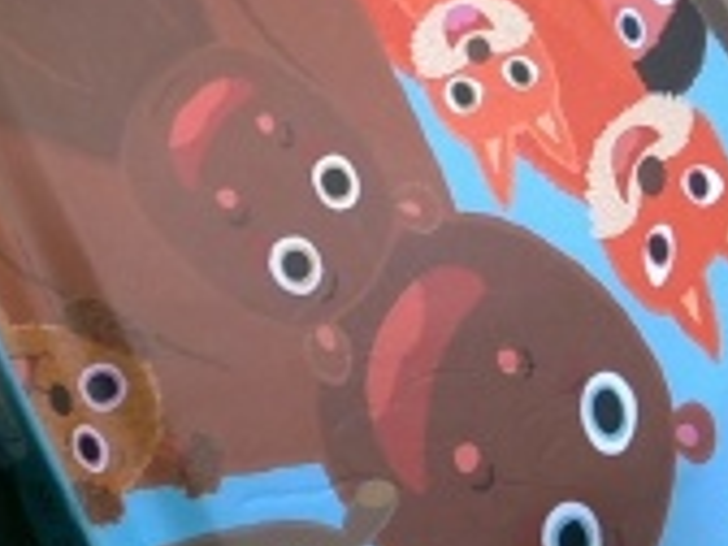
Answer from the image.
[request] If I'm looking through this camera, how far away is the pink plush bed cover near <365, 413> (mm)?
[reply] no pink plush bed cover in view
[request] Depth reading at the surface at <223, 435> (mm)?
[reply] 78 mm
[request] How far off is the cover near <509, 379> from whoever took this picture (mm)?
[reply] 93 mm
